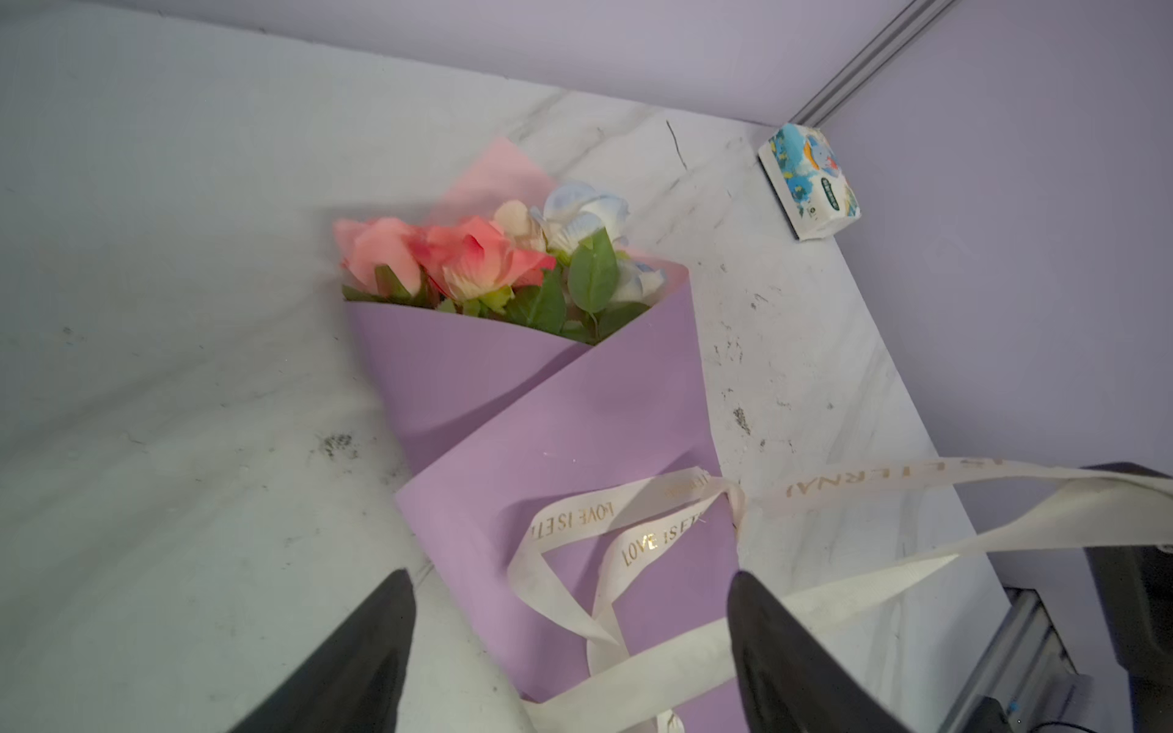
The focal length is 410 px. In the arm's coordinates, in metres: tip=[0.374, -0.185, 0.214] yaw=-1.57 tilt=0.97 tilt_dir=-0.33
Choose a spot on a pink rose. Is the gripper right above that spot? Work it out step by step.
Pink rose: pixel (372, 242)
Spot straight below the gripper: (451, 583)
Error right in the picture ≈ -0.069 m
Error up in the picture ≈ 0.179 m
Picture right, in the arm's axes = (cos(yaw), sin(yaw)) = (cos(-1.57), sin(-1.57)) = (0.001, -1.000)
Picture up, in the arm's axes = (-sin(yaw), cos(yaw)) = (1.000, 0.001)
Move = error right × picture right + error up × picture up = -0.069 × (0.001, -1.000) + 0.179 × (1.000, 0.001) = (0.179, 0.069) m
New position = tip + move = (0.374, -0.185) + (0.179, 0.069) = (0.553, -0.116) m
Distance to move = √(0.179² + 0.069²) = 0.192 m
Lined up (within 0.02 m)? 0.192 ≥ 0.02, so no
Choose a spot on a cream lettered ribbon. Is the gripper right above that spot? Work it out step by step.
Cream lettered ribbon: pixel (637, 696)
Spot straight below the gripper: (451, 583)
Error right in the picture ≈ 0.081 m
Error up in the picture ≈ -0.044 m
Picture right, in the arm's axes = (cos(yaw), sin(yaw)) = (cos(-1.57), sin(-1.57)) = (0.001, -1.000)
Picture up, in the arm's axes = (-sin(yaw), cos(yaw)) = (1.000, 0.001)
Move = error right × picture right + error up × picture up = 0.081 × (0.001, -1.000) + (-0.044) × (1.000, 0.001) = (-0.044, -0.081) m
New position = tip + move = (0.374, -0.185) + (-0.044, -0.081) = (0.330, -0.266) m
Distance to move = √((-0.044)² + (-0.081)²) = 0.092 m
Lined up (within 0.02 m)? 0.092 ≥ 0.02, so no
